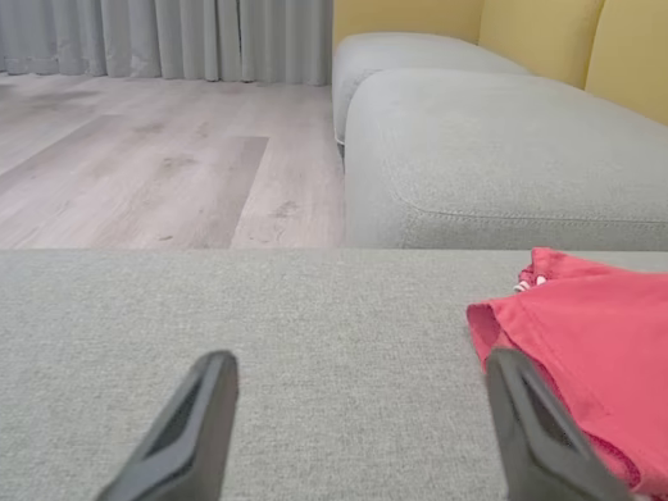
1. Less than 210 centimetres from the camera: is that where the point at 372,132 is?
Yes
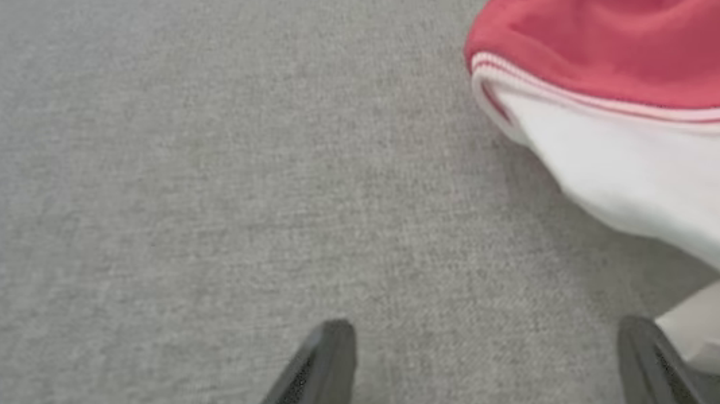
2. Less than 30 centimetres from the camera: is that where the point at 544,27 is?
Yes
